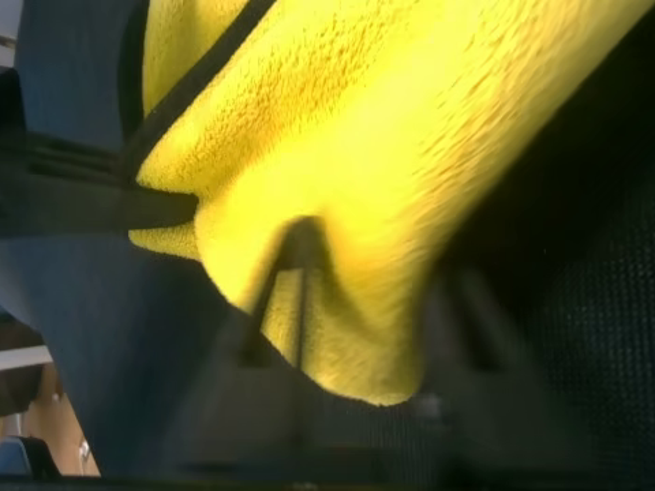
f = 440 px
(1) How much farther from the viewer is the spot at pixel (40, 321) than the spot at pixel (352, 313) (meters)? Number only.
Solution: 0.262
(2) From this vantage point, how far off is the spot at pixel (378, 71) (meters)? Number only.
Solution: 0.112
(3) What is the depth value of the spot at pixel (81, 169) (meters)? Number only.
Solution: 0.153
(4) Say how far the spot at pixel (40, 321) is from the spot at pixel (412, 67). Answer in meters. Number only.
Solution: 0.409
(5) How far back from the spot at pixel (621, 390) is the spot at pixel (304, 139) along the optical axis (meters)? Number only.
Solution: 0.024
